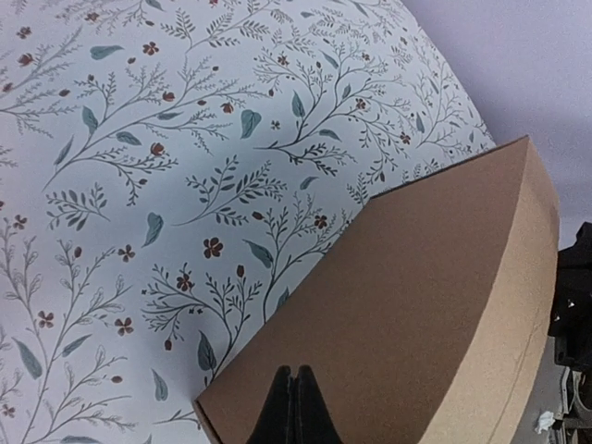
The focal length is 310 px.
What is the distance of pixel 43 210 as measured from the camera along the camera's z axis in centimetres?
18.8

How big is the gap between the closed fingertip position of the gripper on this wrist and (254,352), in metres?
0.13

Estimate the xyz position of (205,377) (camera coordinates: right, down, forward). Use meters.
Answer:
(-0.068, 0.125, 0.218)

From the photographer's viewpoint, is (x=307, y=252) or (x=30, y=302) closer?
(x=30, y=302)

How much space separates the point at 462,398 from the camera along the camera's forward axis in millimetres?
85

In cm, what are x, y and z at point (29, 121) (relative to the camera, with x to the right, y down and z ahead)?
(-22.1, -8.0, 19.2)

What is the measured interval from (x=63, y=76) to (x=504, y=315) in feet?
1.16

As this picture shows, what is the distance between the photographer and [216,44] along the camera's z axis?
28.7 cm

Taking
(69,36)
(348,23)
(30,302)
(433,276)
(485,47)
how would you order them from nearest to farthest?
(433,276) < (30,302) < (69,36) < (348,23) < (485,47)

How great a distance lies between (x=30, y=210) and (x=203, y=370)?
184 mm

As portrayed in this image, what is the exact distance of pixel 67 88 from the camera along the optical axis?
21.2 cm

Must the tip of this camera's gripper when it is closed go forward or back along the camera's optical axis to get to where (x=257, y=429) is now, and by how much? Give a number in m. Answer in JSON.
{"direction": "back", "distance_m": 0.033}

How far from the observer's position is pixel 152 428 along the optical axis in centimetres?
18.9

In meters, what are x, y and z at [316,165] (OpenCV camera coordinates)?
(0.023, -0.052, 0.307)

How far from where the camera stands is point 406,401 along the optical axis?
0.305ft

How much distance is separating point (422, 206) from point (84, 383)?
0.935ft

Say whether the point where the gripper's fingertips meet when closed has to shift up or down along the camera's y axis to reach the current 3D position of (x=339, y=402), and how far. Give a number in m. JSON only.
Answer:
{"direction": "down", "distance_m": 0.025}

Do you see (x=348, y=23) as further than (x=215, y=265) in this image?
Yes

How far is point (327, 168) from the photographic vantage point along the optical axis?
0.31 m

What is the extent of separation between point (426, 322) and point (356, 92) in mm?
310

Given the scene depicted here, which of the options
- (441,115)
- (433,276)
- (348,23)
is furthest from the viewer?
(441,115)

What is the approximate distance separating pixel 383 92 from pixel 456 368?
0.37m

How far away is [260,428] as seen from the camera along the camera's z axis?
0.197ft

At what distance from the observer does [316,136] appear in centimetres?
31.5

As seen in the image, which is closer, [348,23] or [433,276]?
[433,276]

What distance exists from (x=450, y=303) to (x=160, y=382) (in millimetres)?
206

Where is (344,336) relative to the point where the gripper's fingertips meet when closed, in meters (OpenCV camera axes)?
(0.027, 0.010, 0.065)
